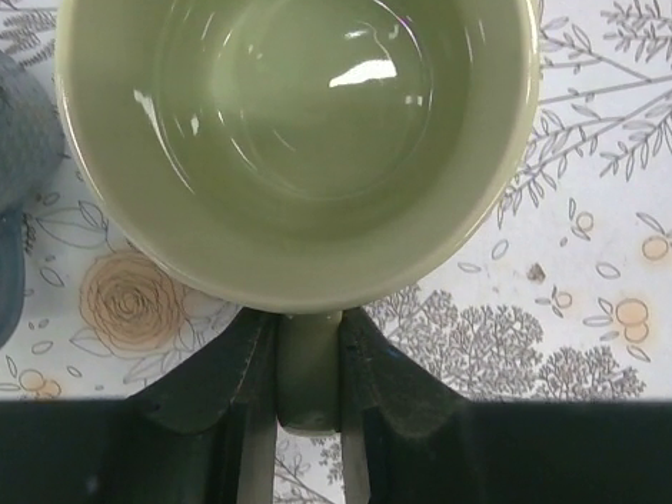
**Depth-wise, which is further back, the spot at pixel column 452, row 363 or the spot at pixel column 473, row 20? Reply in plain English.**
The spot at pixel column 452, row 363, by depth.

**Depth-wise, which is further back, the spot at pixel column 479, row 24 or the spot at pixel column 589, row 120? Reply in plain English.**
The spot at pixel column 589, row 120, by depth.

**Depth-wise, which is further back, the spot at pixel column 3, row 243 or the spot at pixel column 192, row 206? Reply in plain English.**
The spot at pixel column 3, row 243, by depth.

